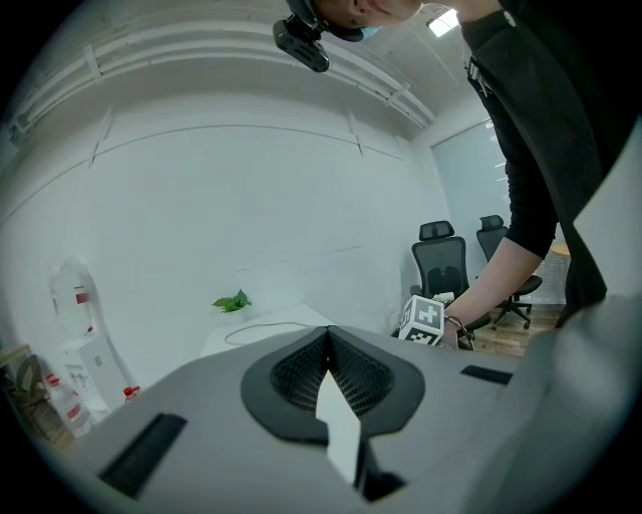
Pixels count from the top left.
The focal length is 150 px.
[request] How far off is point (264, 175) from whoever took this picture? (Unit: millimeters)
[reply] 963 millimeters
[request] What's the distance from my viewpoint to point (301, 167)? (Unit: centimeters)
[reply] 109.6 centimeters
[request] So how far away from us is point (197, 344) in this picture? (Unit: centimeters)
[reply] 69.9 centimeters
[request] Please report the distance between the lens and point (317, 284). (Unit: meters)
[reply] 1.099 meters
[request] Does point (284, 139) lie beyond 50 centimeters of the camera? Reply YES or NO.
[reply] YES
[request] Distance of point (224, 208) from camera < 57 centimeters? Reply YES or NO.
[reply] NO
